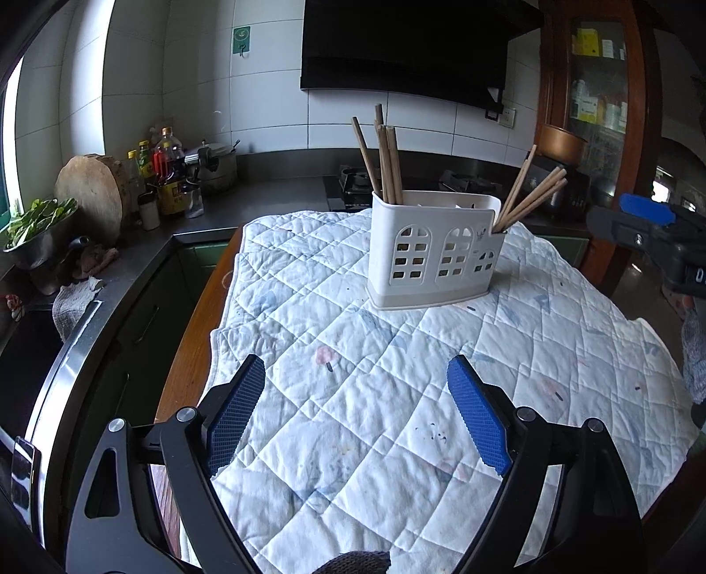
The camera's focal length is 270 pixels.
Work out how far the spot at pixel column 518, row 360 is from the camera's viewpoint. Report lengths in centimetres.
28.5 centimetres, roughly.
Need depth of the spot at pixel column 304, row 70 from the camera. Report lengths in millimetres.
778 millimetres or so.
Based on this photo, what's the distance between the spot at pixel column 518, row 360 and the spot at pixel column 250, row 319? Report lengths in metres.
It's about 0.345 metres.
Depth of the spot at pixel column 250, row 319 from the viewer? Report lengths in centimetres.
Estimated at 33.5 centimetres.
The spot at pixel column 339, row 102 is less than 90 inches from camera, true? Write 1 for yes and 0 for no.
1
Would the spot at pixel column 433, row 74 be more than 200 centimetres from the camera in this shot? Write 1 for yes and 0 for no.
0
